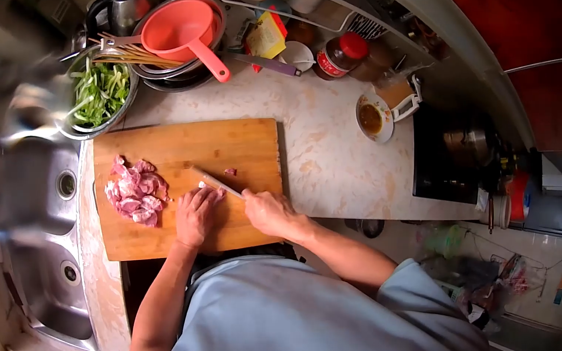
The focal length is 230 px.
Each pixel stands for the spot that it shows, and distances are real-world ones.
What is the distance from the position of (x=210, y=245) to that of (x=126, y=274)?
0.32m

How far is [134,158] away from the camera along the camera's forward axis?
44.0 cm

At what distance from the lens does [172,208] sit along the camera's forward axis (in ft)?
1.52

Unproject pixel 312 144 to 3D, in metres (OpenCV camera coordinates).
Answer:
(0.085, -0.083, 0.603)

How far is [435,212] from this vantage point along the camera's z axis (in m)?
0.72

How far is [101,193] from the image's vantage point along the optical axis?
0.41m

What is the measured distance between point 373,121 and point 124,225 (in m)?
0.74

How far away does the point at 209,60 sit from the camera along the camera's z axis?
0.35 m

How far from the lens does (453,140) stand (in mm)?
569

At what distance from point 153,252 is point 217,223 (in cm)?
17.1

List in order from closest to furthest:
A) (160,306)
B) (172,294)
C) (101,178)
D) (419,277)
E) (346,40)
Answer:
(419,277), (160,306), (172,294), (101,178), (346,40)

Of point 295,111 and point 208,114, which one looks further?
point 295,111

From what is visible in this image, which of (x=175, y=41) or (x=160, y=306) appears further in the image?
(x=175, y=41)

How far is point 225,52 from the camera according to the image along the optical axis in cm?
55.8

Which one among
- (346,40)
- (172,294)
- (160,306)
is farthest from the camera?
(346,40)

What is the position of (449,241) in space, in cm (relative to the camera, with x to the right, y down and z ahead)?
(103.6, 38.5, 107.2)

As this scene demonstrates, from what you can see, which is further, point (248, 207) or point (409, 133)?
point (409, 133)

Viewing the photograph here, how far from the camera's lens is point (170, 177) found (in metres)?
0.47

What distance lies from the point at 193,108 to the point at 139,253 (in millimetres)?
375

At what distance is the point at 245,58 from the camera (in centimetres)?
57.6

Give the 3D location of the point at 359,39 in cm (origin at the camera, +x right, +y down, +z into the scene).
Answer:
(19.9, -34.2, 47.6)

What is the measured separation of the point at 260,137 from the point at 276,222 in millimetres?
218

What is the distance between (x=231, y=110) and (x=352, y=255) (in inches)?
16.87
